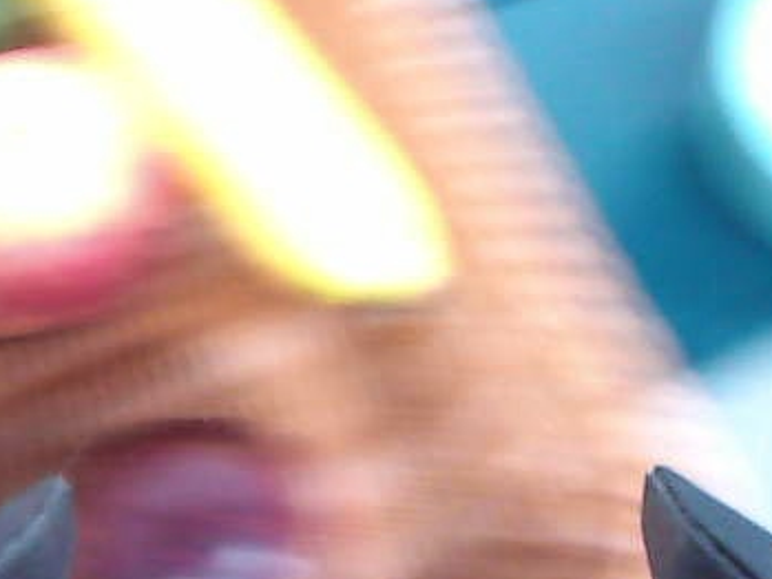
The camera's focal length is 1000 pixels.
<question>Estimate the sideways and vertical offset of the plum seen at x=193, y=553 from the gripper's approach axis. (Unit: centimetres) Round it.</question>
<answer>4 left, 6 down</answer>
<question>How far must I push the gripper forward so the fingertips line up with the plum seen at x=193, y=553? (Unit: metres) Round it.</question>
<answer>0.08</answer>
